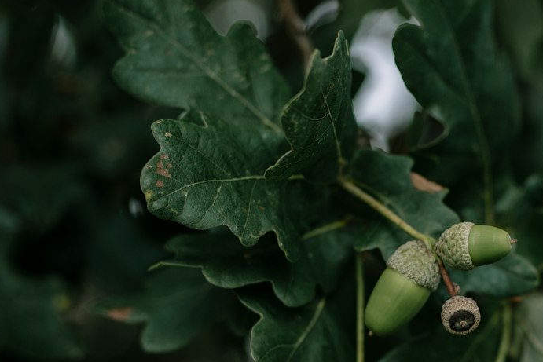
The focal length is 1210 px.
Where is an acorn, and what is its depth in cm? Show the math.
Position in the image: (402, 287)
Edges: (375, 333), (427, 246)
Size in pixels = √((427 - 375)² + (333 - 246)²) = 101 px
Actual size ≈ 2.6 cm
Distance = focal length · actual size / size in pixels = 1210 · 2.6 / 101 = 31.1 cm
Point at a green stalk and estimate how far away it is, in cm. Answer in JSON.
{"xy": [359, 335], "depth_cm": 33.1}
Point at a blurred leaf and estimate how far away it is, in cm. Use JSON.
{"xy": [457, 84], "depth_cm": 36.3}
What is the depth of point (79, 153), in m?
0.48
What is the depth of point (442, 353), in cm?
34.0
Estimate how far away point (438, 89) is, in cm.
35.9
